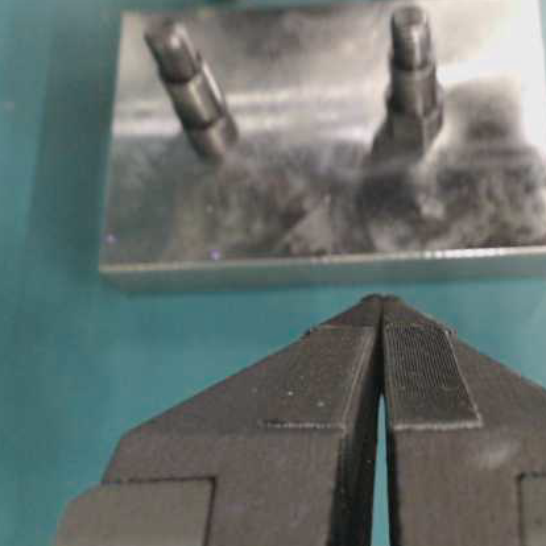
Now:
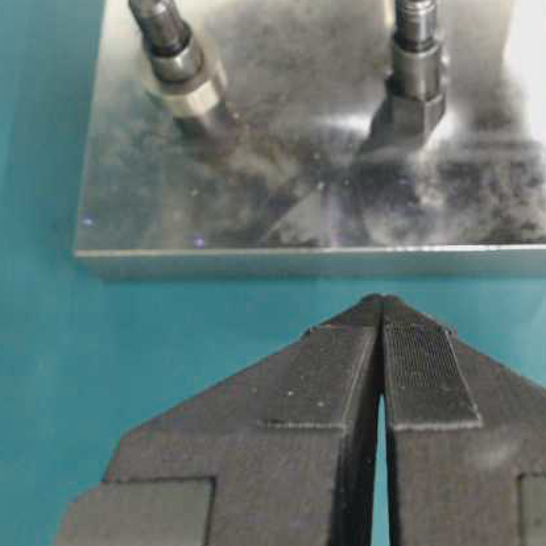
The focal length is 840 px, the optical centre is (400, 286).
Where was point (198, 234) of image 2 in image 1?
[214, 247]
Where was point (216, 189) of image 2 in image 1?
[230, 205]
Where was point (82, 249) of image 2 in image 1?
[106, 265]
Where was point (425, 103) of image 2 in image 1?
[423, 119]
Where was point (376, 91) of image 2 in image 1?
[377, 109]
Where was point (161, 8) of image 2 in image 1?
[174, 41]
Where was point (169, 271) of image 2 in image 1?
[188, 283]
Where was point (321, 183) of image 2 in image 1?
[327, 196]
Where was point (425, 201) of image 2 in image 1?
[425, 209]
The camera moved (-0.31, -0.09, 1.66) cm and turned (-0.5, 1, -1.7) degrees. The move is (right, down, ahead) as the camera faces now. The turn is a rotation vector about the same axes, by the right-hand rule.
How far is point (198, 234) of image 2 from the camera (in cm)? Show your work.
Same point in image 1: (214, 247)
Lens distortion: small
Corrected for the turn = (214, 247) rotated by (0.5, -1, 1.7) degrees = (200, 234)
Parallax in x = 200 - 198 = 2 px, too small to triangulate
Depth by eye ≈ 25.2 cm
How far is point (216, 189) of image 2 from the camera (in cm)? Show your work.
Same point in image 1: (230, 205)
Lens distortion: small
Corrected for the turn = (230, 205) rotated by (0.5, -1, 1.7) degrees = (217, 192)
Parallax in y = 192 - 189 = 3 px, too small to triangulate
Depth by eye ≈ 25.7 cm
